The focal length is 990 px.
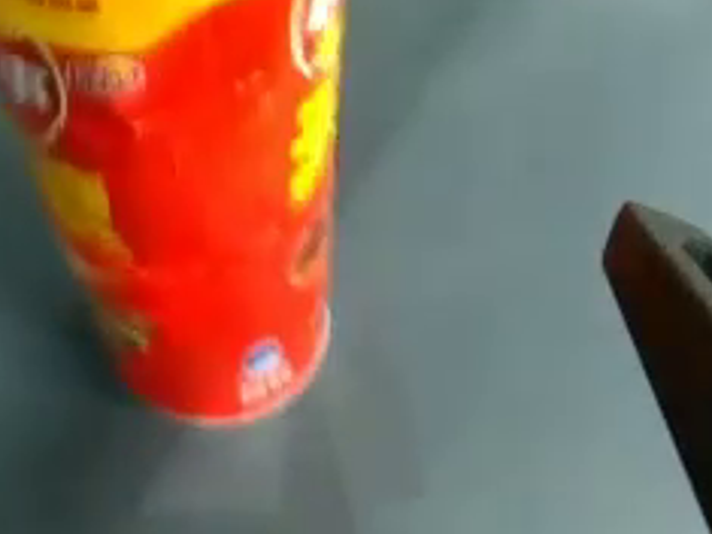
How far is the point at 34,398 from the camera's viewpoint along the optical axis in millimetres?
291

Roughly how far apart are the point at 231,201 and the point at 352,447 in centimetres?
11.9

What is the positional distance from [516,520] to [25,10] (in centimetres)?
19.7

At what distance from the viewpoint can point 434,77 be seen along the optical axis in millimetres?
353

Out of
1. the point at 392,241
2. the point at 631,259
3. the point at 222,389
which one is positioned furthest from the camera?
the point at 392,241

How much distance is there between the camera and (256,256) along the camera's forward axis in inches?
8.37

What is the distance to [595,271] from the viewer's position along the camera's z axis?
31.7cm

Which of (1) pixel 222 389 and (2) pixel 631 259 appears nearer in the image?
(2) pixel 631 259

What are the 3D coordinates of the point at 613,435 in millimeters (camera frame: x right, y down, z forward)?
(69, 47, 293)

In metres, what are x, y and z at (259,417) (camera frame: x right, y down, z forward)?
(-0.029, 0.044, 0.291)

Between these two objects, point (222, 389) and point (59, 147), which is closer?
point (59, 147)

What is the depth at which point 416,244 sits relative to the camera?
0.320 metres

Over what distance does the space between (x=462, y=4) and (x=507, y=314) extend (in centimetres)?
12.3

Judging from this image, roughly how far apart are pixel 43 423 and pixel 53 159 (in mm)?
133

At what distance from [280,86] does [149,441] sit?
0.150 meters

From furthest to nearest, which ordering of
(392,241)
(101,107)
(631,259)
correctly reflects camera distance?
(392,241), (101,107), (631,259)

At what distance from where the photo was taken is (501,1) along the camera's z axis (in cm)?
37.0

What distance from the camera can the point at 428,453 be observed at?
28.8 centimetres

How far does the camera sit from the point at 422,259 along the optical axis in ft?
1.044

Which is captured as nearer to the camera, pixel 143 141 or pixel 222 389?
pixel 143 141

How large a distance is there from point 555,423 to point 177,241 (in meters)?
0.141

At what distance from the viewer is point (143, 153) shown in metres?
0.171

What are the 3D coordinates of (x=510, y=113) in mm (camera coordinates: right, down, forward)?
(49, -50, 345)
